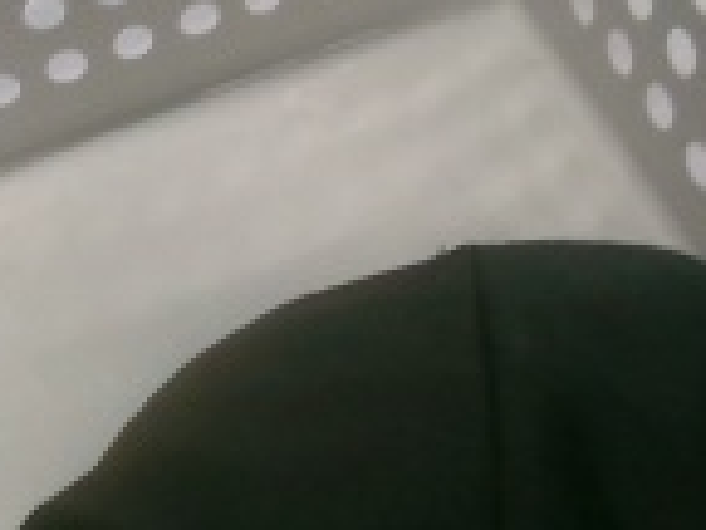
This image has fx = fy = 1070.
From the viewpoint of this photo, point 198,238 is 225 millimeters away.
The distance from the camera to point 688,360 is 134 millimeters.
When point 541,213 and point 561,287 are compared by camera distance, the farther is point 541,213.
